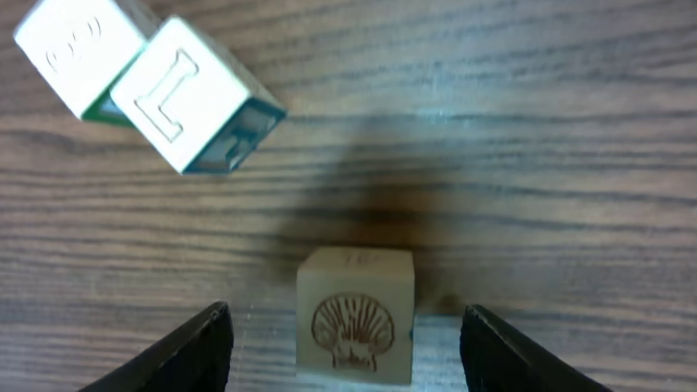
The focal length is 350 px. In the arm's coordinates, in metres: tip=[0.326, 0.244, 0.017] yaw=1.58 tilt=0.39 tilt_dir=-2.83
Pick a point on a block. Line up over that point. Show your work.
Block: pixel (356, 310)
Where the gripper would land: (344, 324)
Gap right in the picture ≈ 0.004 m
Gap up in the picture ≈ 0.007 m
Picture right, in the arm's axes = (cos(yaw), sin(yaw)) = (cos(1.58), sin(1.58)) = (-0.009, 1.000)
Picture up, in the arm's axes = (-sin(yaw), cos(yaw)) = (-1.000, -0.009)
Move = gap right × picture right + gap up × picture up = 0.004 × (-0.009, 1.000) + 0.007 × (-1.000, -0.009) = (-0.007, 0.004) m
New position = tip + move = (0.326, 0.244) + (-0.007, 0.004) = (0.319, 0.248) m
Distance to move = √((-0.007)² + 0.004²) = 0.008 m
Lined up to begin with (within 0.02 m)? 0.008 < 0.02, so yes
